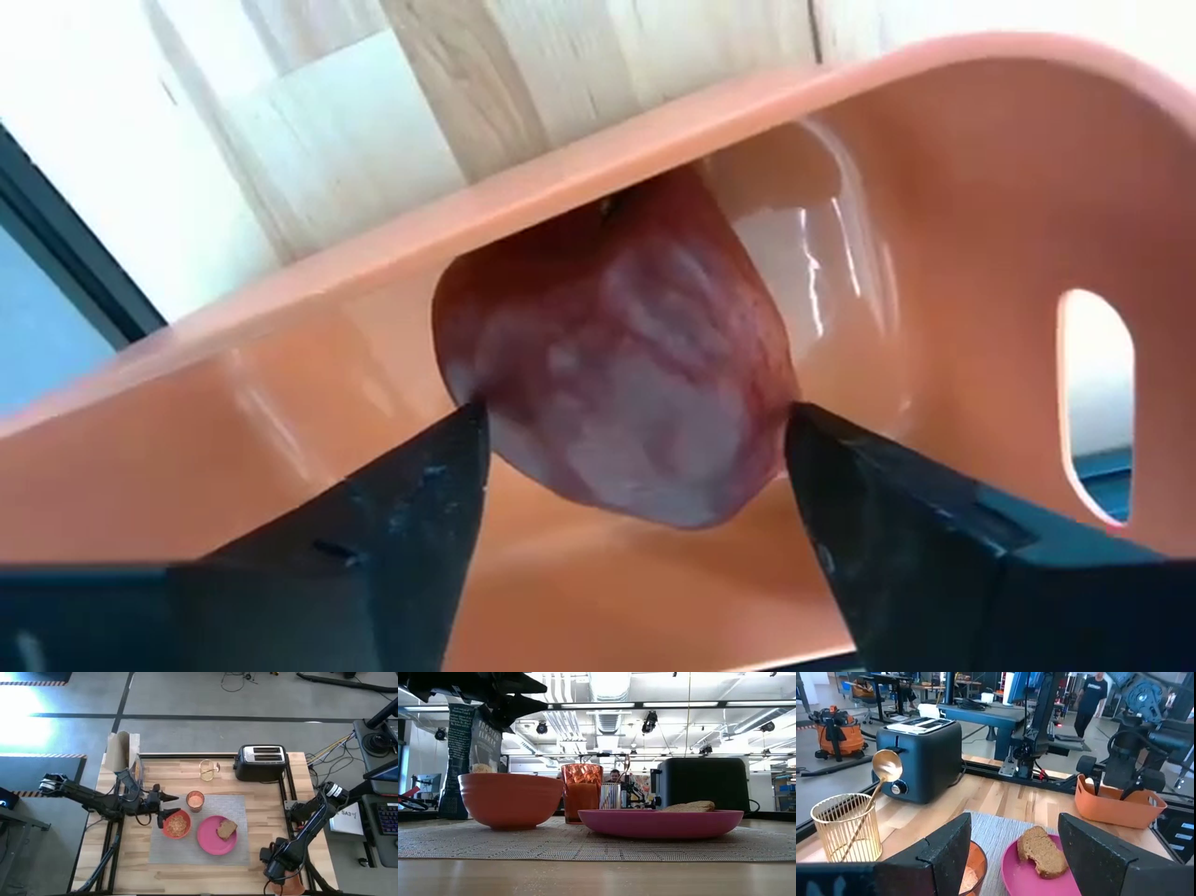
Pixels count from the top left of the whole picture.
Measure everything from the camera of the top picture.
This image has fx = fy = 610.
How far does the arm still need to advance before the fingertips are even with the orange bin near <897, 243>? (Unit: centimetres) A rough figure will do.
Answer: About 4 centimetres, forward only.
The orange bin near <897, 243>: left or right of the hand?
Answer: Right, no doubt.
